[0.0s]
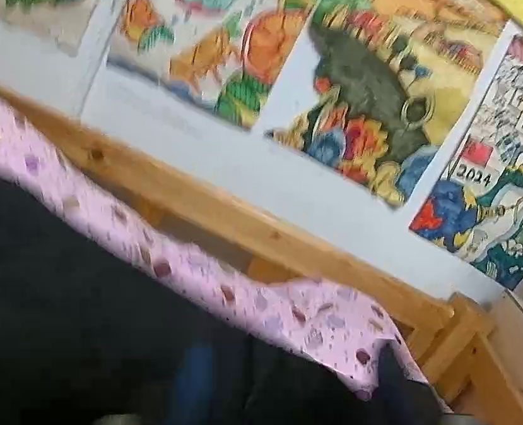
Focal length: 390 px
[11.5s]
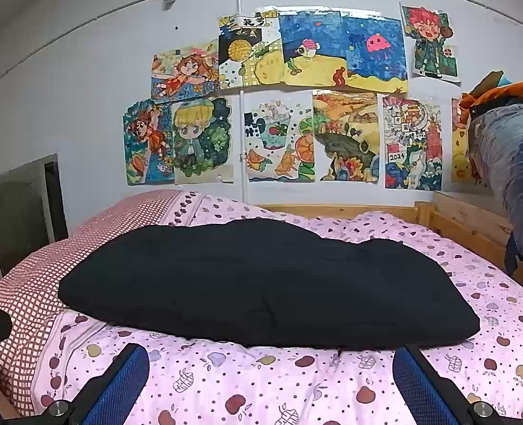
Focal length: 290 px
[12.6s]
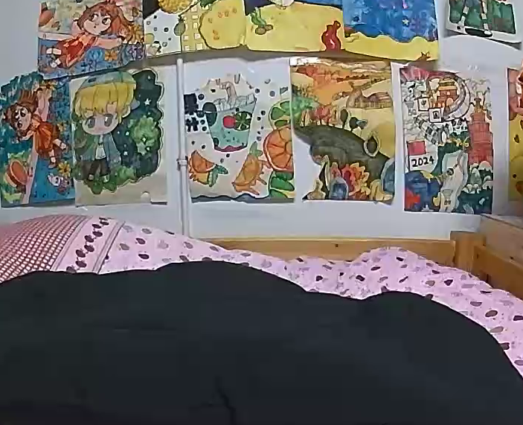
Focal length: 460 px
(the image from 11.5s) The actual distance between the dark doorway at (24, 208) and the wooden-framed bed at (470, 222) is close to 209 centimeters.
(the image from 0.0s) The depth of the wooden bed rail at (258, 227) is 53 centimeters.
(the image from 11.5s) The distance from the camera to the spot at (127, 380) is 8 centimeters.
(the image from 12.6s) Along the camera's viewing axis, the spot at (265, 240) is 111 centimeters out.
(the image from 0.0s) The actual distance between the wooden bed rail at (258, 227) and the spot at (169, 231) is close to 13 centimeters.
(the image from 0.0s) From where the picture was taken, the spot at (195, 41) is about 52 centimeters away.
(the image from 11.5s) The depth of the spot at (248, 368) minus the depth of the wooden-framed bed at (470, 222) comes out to -49 centimeters.
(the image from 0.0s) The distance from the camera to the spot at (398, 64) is 50 centimeters.
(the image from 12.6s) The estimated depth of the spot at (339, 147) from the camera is 114 centimeters.
